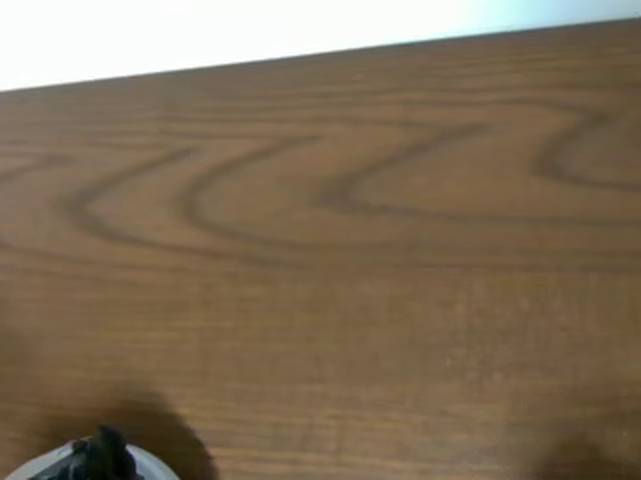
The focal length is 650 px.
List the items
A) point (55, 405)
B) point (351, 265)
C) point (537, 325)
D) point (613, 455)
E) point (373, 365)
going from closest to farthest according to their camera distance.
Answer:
point (613, 455), point (537, 325), point (373, 365), point (351, 265), point (55, 405)

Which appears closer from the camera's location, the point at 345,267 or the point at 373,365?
the point at 373,365

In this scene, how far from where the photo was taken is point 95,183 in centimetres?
50.2

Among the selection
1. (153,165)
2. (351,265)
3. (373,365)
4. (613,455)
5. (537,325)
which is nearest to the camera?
(613,455)

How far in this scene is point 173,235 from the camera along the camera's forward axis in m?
0.459

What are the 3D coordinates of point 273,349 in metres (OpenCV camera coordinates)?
(-0.026, 0.066, 0.402)

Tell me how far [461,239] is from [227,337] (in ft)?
0.515

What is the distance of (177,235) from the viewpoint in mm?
458

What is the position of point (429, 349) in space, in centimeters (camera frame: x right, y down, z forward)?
(6.2, 6.2, 36.2)

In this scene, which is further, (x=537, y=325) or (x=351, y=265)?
(x=351, y=265)

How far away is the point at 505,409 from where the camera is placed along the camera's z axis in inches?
13.16

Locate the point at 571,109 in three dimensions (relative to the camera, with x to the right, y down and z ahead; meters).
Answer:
(0.152, -0.080, 0.375)

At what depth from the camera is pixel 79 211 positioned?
49.9cm

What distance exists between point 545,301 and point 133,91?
13.51 inches

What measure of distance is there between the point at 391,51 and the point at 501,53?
7.6 centimetres

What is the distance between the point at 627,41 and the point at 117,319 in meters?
0.374

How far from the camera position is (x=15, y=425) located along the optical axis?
462 millimetres

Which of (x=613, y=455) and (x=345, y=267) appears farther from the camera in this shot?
(x=345, y=267)

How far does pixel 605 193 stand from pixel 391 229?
129mm

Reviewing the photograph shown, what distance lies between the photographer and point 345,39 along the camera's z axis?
0.443 m

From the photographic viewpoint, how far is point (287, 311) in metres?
0.406

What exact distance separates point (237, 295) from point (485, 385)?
0.167 m

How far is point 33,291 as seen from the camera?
0.493 meters
